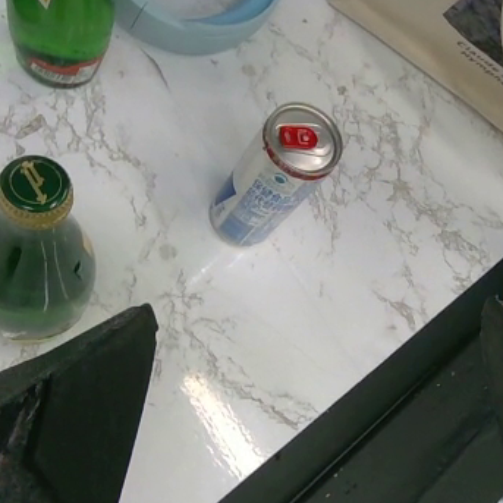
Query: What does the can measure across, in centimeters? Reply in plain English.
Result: 4.7 cm wide.
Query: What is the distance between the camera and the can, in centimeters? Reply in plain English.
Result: It's 35.1 cm away.
